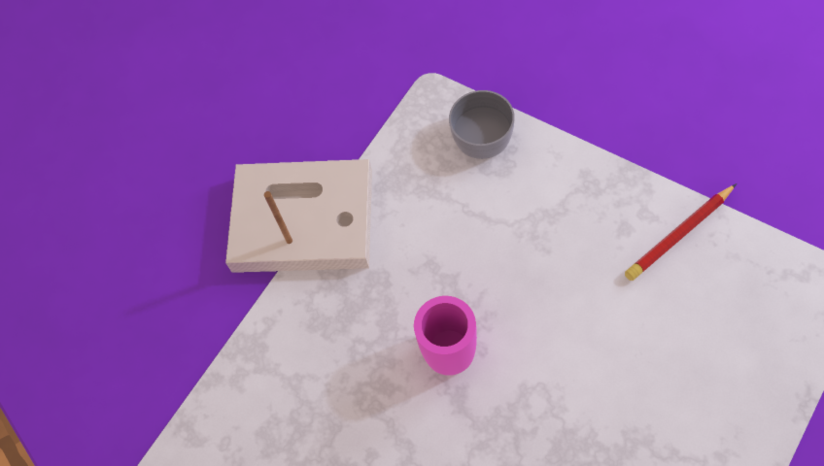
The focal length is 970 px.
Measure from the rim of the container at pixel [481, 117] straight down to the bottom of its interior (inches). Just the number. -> 0.6
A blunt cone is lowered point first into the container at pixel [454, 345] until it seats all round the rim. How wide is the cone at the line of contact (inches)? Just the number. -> 1.0
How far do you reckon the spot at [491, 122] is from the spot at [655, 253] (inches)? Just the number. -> 5.5
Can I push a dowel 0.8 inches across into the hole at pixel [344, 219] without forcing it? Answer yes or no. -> no
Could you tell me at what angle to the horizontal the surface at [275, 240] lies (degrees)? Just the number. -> 0
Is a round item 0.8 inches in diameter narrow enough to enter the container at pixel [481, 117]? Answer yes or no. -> yes
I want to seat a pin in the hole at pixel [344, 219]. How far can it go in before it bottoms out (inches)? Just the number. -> 0.3
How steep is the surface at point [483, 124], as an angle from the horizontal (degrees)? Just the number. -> 0
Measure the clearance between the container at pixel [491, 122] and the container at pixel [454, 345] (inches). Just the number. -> 4.5
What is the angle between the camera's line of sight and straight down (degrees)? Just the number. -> 27
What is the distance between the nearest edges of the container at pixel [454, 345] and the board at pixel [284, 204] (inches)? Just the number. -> 2.3
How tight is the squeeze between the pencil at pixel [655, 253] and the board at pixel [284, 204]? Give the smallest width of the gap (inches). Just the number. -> 6.2
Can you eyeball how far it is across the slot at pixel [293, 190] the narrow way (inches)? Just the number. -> 0.4
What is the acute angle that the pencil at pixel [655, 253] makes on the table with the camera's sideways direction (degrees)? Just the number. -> 40
